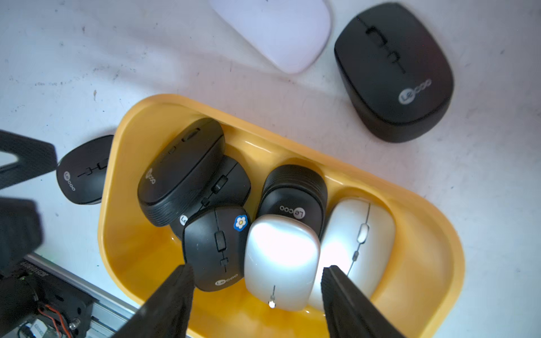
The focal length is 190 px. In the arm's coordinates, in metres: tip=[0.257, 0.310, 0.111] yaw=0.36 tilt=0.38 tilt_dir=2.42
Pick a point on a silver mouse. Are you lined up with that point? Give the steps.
Silver mouse: pixel (280, 258)
Going straight down, the gripper lands at: (276, 229)
Offset right in the picture ≈ 0.004 m
Offset up in the picture ≈ -0.023 m
Picture right, in the arm's axes = (cos(yaw), sin(yaw)) = (cos(0.36), sin(0.36)) = (0.936, 0.352)
Picture up, in the arm's axes = (-sin(yaw), cos(yaw)) = (-0.352, 0.936)
Move = offset right × picture right + offset up × picture up = 0.004 × (0.936, 0.352) + (-0.023) × (-0.352, 0.936) = (0.012, -0.020) m
New position = tip + move = (0.257, 0.310) + (0.012, -0.020) = (0.269, 0.290) m
Length of the move = √(0.012² + (-0.020)²) = 0.023 m
Lined up (within 0.02 m)? 0.023 ≥ 0.02, so no
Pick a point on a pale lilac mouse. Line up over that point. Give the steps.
Pale lilac mouse: pixel (278, 32)
Going straight down, the gripper lands at: (276, 229)
Offset right in the picture ≈ -0.006 m
Offset up in the picture ≈ 0.153 m
Picture right, in the arm's axes = (cos(yaw), sin(yaw)) = (cos(0.36), sin(0.36)) = (0.936, 0.352)
Picture up, in the arm's axes = (-sin(yaw), cos(yaw)) = (-0.352, 0.936)
Move = offset right × picture right + offset up × picture up = -0.006 × (0.936, 0.352) + 0.153 × (-0.352, 0.936) = (-0.059, 0.141) m
New position = tip + move = (0.257, 0.310) + (-0.059, 0.141) = (0.198, 0.451) m
Length of the move = √((-0.059)² + 0.141²) = 0.153 m
Lined up before the move (within 0.02 m)? 0.153 ≥ 0.02, so no
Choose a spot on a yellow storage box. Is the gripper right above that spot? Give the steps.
Yellow storage box: pixel (132, 234)
Going straight down, the gripper lands at: (276, 229)
Offset right in the picture ≈ -0.138 m
Offset up in the picture ≈ -0.020 m
Picture right, in the arm's axes = (cos(yaw), sin(yaw)) = (cos(0.36), sin(0.36)) = (0.936, 0.352)
Picture up, in the arm's axes = (-sin(yaw), cos(yaw)) = (-0.352, 0.936)
Move = offset right × picture right + offset up × picture up = -0.138 × (0.936, 0.352) + (-0.020) × (-0.352, 0.936) = (-0.122, -0.067) m
New position = tip + move = (0.257, 0.310) + (-0.122, -0.067) = (0.135, 0.243) m
Length of the move = √((-0.122)² + (-0.067)²) = 0.139 m
Lined up (within 0.02 m)? 0.139 ≥ 0.02, so no
